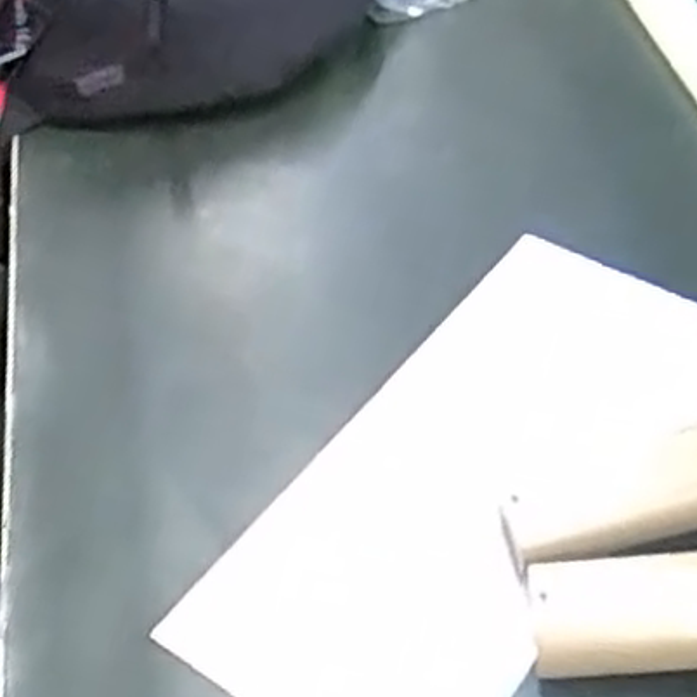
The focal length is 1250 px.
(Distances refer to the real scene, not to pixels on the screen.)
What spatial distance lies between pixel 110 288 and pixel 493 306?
15.7 centimetres

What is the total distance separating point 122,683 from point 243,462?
0.297 ft

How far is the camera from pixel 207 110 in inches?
22.22

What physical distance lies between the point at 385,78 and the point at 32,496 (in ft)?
0.88

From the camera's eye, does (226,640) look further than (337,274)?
No

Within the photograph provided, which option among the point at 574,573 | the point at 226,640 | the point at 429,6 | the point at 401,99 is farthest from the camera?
the point at 429,6

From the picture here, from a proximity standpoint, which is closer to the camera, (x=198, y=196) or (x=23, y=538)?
(x=23, y=538)

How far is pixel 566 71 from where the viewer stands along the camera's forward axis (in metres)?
0.59

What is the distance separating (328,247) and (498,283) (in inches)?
2.89

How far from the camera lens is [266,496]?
428mm

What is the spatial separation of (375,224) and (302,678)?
189 millimetres

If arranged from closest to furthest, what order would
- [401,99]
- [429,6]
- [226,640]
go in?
[226,640] → [401,99] → [429,6]

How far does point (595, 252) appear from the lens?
49.7 centimetres

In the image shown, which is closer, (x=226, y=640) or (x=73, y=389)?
(x=226, y=640)

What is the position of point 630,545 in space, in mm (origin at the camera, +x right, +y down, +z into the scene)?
(85, 59, 382)

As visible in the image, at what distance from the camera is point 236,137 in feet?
1.84

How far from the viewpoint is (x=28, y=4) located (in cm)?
55.7

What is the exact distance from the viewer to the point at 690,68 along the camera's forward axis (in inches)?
23.88

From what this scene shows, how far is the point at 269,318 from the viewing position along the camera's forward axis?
1.621ft

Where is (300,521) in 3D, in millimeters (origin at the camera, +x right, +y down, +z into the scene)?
(-16, 59, 430)

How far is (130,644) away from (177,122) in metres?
0.26

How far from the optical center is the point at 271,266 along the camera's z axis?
0.51m

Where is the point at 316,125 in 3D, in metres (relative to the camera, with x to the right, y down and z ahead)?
(-0.015, -0.101, 0.564)
